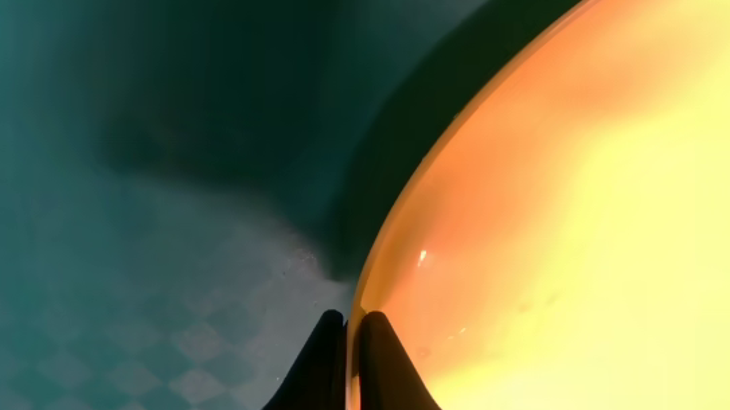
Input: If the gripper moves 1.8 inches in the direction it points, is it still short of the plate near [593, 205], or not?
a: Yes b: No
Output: b
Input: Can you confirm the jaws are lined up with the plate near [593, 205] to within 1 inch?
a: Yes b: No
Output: b
